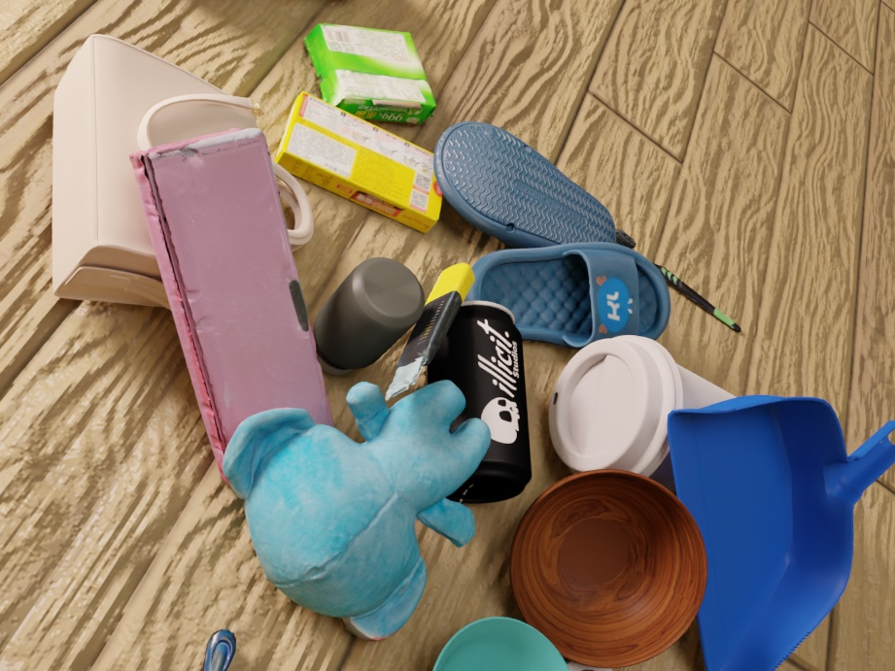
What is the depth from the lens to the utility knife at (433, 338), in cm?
65.6
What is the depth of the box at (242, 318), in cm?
60.0
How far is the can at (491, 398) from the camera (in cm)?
70.6
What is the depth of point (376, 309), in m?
0.639
